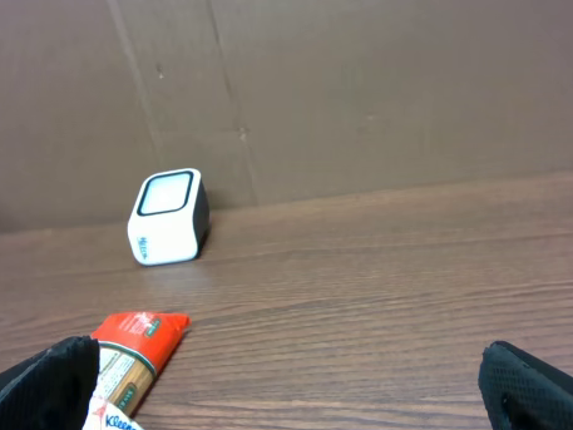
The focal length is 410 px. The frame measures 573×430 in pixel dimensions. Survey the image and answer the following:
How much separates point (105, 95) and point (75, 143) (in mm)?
108

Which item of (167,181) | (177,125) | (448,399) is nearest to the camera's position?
(448,399)

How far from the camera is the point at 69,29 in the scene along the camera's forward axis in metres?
0.59

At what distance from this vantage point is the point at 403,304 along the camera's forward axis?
1.260ft

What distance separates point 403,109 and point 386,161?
0.255 feet

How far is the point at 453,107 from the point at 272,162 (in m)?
0.27

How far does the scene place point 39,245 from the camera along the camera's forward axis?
26.96 inches

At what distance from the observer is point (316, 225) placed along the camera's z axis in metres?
0.56

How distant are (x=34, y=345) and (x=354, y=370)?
1.127ft

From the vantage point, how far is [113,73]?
611mm

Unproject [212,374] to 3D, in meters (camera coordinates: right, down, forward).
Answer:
(-0.063, 0.137, 0.350)

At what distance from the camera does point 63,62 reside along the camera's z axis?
0.62m

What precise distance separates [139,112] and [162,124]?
0.04m

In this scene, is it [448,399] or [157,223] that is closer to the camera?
[448,399]

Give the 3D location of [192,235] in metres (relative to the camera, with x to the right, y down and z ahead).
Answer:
(-0.121, 0.026, 0.525)

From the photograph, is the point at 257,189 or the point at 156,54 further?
the point at 257,189

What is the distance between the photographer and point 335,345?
352 millimetres

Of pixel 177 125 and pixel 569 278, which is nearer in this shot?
pixel 569 278

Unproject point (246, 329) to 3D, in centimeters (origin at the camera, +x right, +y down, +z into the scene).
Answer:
(-3.9, 11.1, 39.5)

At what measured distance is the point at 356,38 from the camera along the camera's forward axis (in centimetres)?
53.5

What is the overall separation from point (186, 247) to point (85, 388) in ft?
1.46

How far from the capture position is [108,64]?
606 mm

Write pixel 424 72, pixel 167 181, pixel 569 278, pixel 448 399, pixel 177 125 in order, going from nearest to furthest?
pixel 448 399, pixel 569 278, pixel 424 72, pixel 167 181, pixel 177 125
